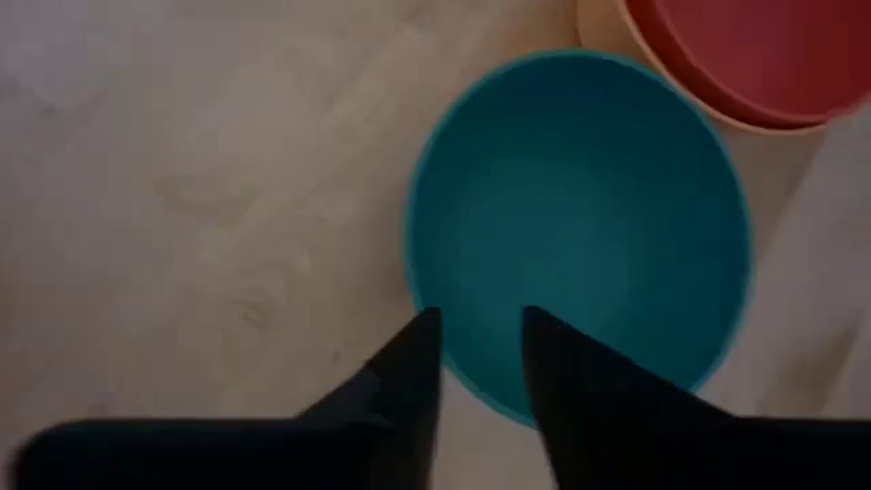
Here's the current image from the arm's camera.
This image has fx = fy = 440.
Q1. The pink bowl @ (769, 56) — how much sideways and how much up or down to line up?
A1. 154 mm to the right, 71 mm up.

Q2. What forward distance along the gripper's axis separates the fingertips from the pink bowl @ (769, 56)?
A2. 141 mm.

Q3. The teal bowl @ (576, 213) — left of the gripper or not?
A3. No.

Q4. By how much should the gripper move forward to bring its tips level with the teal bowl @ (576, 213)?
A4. 114 mm.

